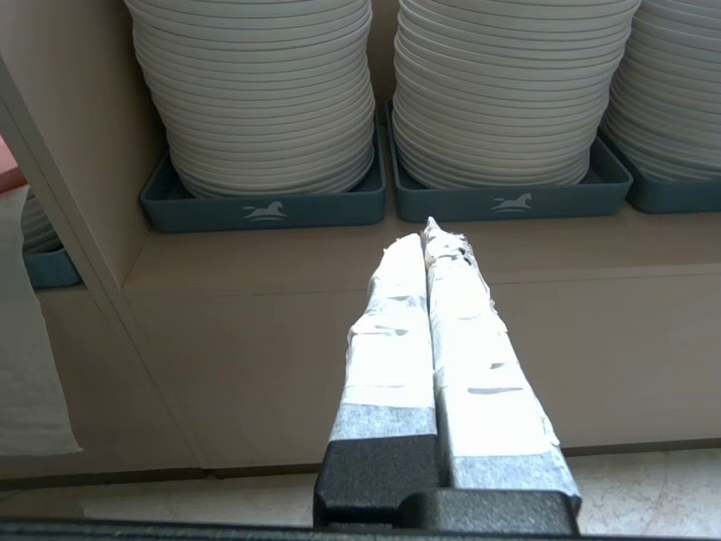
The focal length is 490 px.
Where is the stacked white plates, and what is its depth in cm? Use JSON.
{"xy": [262, 90], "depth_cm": 43.6}
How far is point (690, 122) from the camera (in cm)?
50.3
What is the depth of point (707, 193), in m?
0.517
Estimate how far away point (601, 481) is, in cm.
70.0
